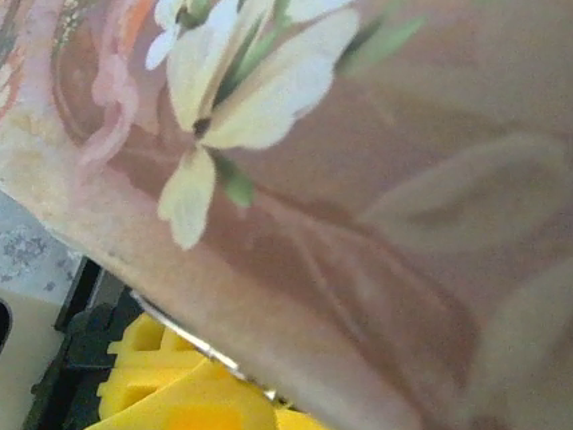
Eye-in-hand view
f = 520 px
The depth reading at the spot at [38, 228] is 70.9 cm.
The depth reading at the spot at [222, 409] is 7.4 cm.
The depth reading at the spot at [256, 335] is 6.4 cm.
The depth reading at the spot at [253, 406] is 7.4 cm.
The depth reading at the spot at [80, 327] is 17.4 cm.
